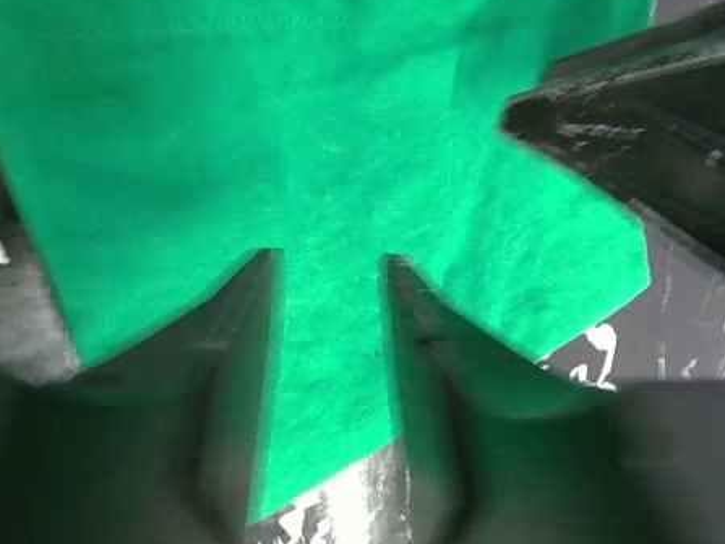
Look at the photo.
Moving straight along its axis, the tool tip reaches the level of the green cloth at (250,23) after 5.0 centimeters.
I need to move sideways to line up with the green cloth, and the move is 2.0 centimeters left.
